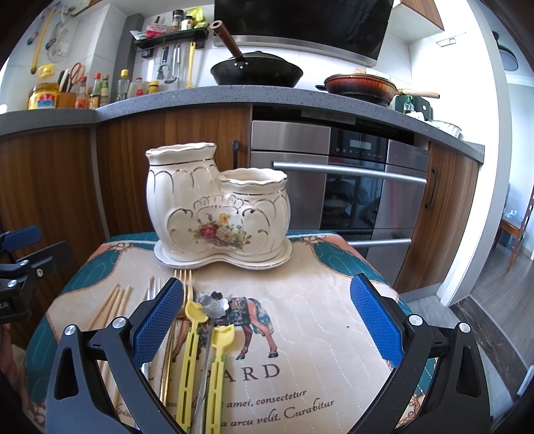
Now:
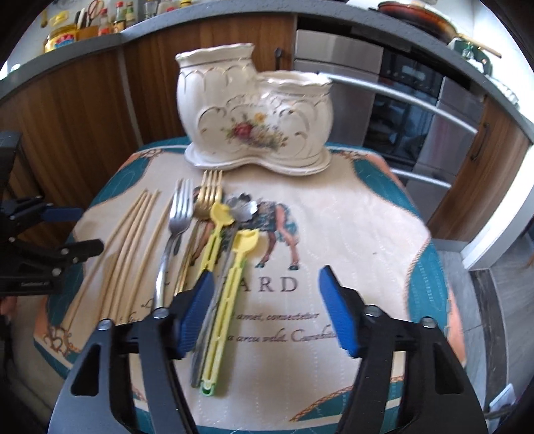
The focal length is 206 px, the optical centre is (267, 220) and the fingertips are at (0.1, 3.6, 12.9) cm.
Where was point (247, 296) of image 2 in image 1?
[233, 385]
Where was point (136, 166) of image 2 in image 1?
[106, 258]
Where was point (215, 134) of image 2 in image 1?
[183, 234]
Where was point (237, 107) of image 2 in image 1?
[202, 208]
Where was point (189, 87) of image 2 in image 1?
[158, 187]
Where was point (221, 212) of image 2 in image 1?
[195, 311]
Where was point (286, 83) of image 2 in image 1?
[246, 184]
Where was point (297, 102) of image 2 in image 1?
[257, 201]
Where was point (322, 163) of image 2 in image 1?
[285, 254]
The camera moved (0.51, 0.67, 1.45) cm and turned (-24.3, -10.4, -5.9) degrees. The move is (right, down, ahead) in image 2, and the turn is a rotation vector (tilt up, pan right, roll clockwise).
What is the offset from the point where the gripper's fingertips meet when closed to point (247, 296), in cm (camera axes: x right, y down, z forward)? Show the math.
In image 1: (233, 385)
Lens distortion: too large to triangulate
Depth by eye ≈ 14.6 cm
Right of the camera ≈ -1.5 cm
Down from the camera ≈ 5.6 cm
From the fingertips = (right, down, depth) − fingertips = (-1.5, 5.6, 14.6) − (0.1, 3.6, 12.9) = (-1.6, 2.0, 1.7) cm
Between the fingers? no
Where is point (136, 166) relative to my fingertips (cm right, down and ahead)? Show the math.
In image 1: (106, 258)
Lens distortion: too large to triangulate
Depth by eye ≈ 25.8 cm
Right of the camera ≈ -19.8 cm
Down from the camera ≈ -8.2 cm
From the fingertips = (right, down, depth) − fingertips = (-19.8, -8.2, 25.8) − (0.1, 3.6, 12.9) = (-19.9, -11.8, 12.9) cm
Between the fingers? no
